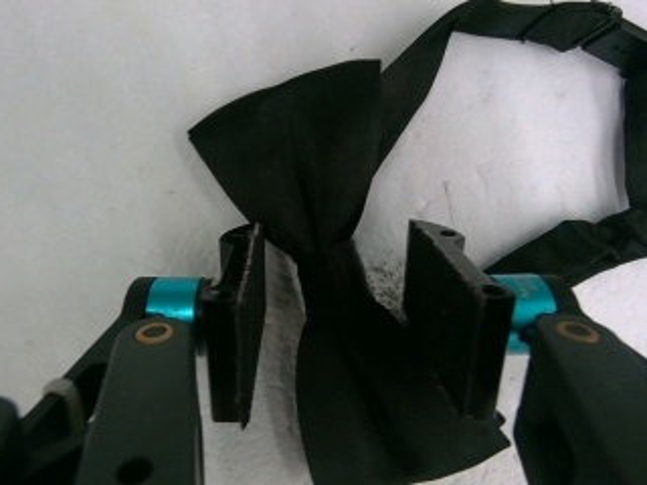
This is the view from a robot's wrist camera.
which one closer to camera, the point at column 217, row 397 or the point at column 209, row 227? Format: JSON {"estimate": "point at column 217, row 397"}
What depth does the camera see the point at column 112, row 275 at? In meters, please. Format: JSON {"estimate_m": 0.104}
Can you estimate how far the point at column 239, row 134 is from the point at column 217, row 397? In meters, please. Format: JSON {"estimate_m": 0.051}
